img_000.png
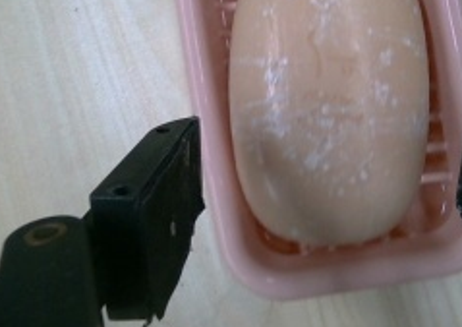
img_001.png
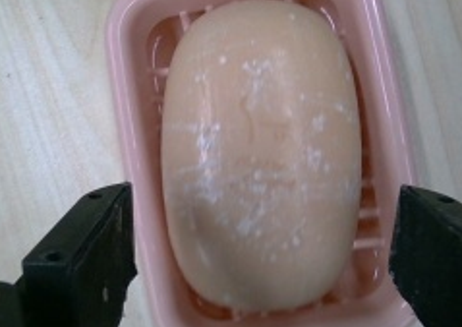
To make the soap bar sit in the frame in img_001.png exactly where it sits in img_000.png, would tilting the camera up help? no
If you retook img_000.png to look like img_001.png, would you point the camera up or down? up
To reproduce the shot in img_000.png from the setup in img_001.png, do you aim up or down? down
